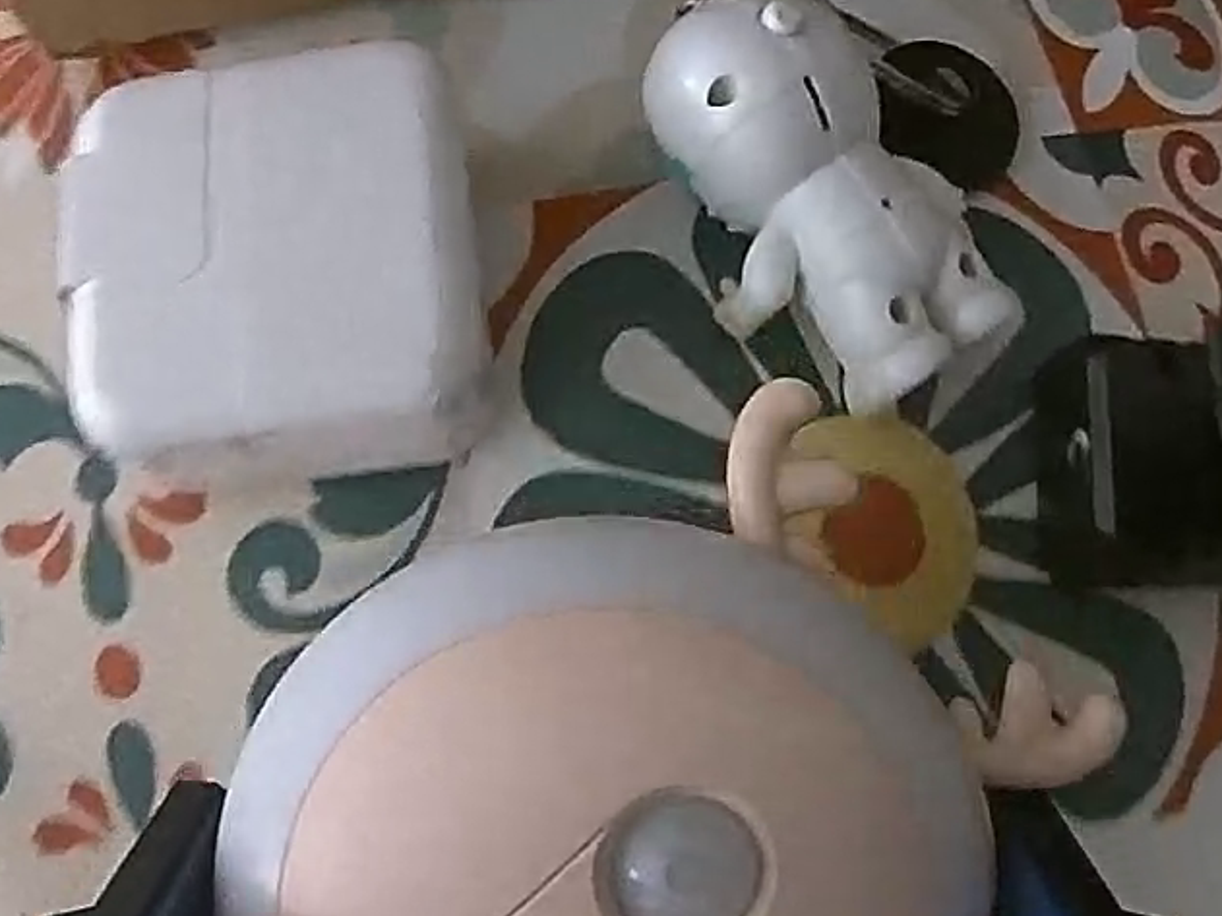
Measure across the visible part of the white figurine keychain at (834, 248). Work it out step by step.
Physical size ~ 4.9 cm
Edge pixels: (681, 12), (922, 383)
Apparent size = sqrt((922 - 681)**2 + (383 - 12)**2) = 442 px
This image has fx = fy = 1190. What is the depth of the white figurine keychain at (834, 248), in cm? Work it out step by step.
Depth = focal length * physical size / apparent size = 1190 * 4.9 / 442 = 13.2 cm
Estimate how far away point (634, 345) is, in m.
0.143
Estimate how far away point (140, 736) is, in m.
0.131
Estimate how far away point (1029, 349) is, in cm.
14.5
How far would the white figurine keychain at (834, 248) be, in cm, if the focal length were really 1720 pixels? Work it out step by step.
Depth = focal length * physical size / apparent size = 1720 * 4.9 / 442 = 19.1 cm
